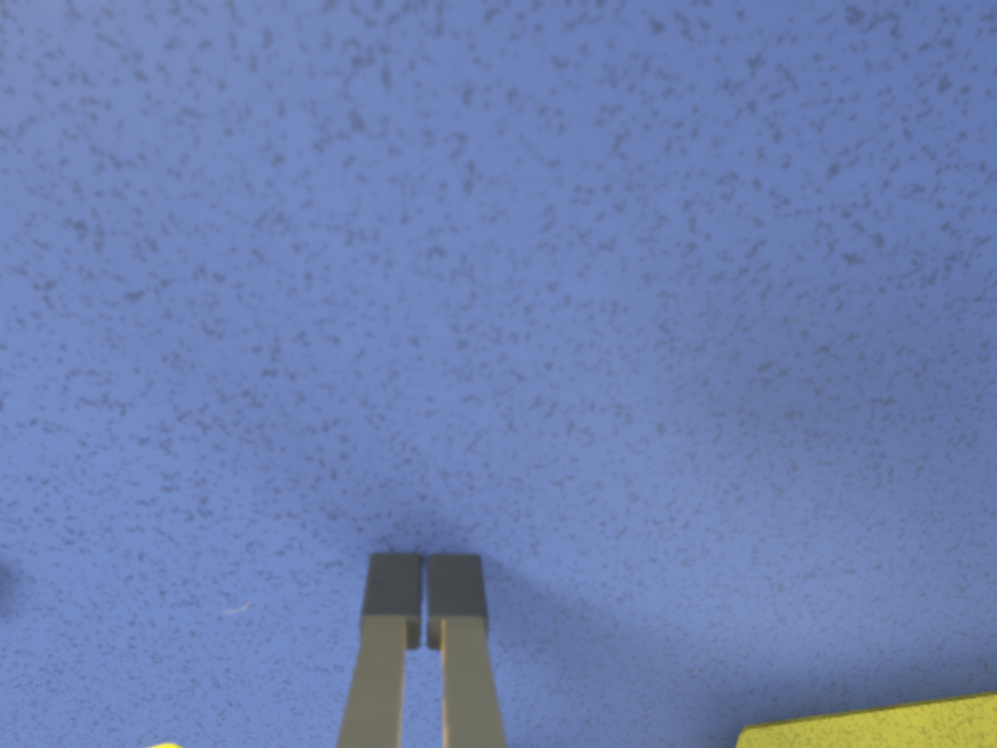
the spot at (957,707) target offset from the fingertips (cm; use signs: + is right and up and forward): (14, -6, 2)
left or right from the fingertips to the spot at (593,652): right
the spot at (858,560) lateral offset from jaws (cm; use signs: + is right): 9
